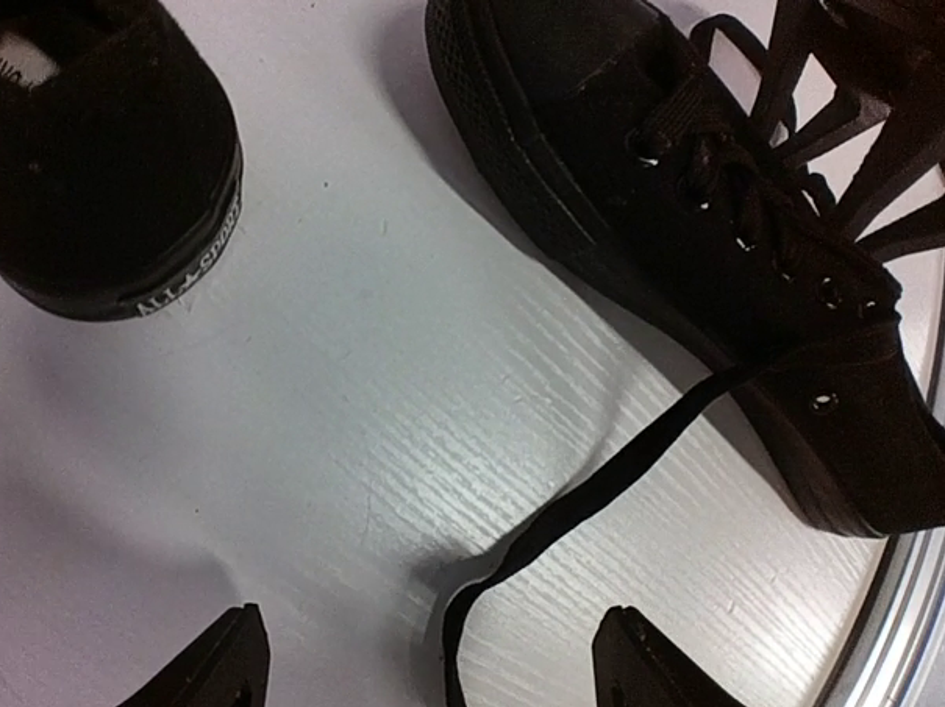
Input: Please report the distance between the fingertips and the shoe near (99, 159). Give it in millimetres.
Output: Approx. 99 millimeters
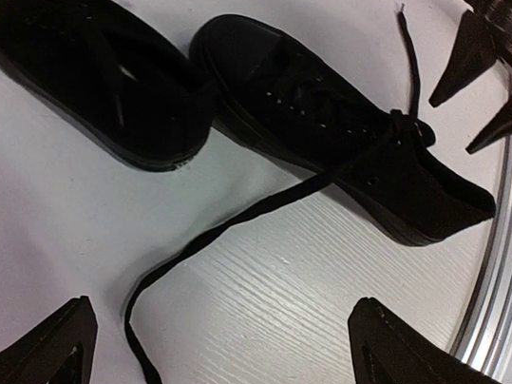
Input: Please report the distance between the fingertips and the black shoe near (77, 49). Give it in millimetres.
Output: Approx. 162 millimeters
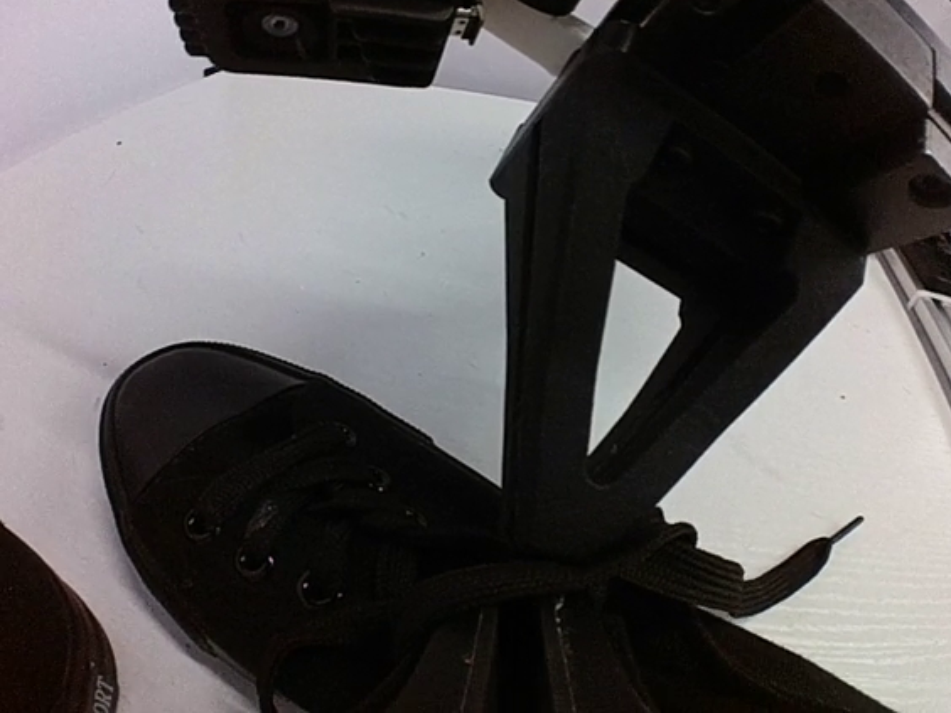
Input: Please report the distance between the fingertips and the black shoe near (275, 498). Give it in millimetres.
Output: Approx. 61 millimeters
